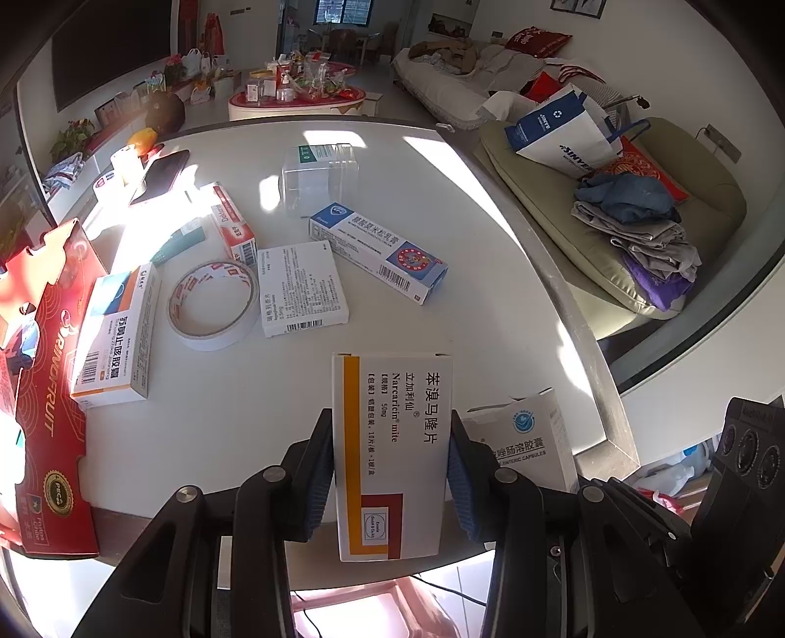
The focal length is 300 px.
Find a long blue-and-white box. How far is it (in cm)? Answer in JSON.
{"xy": [380, 258], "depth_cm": 26.2}
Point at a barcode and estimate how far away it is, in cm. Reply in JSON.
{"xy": [305, 326], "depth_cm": 23.3}
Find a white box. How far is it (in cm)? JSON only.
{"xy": [528, 444], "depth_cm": 10.5}
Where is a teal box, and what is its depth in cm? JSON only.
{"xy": [179, 243], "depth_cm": 25.0}
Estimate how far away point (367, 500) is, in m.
0.095
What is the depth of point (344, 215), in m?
0.285
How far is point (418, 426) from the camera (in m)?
0.097
